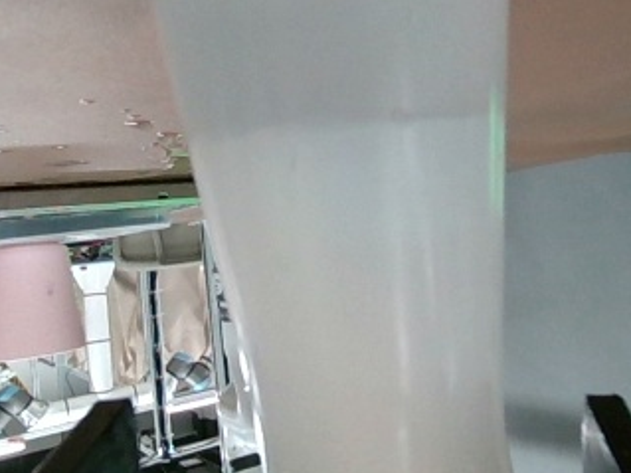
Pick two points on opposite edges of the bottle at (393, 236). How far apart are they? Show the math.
Physical size ≈ 5.2 cm
Opposite edges: (211, 245), (504, 231)
Size in the image = √((504 - 211)² + (245 - 231)²) = 293 px
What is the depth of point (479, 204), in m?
0.13
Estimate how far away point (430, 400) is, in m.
0.12
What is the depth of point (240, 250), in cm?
13.0
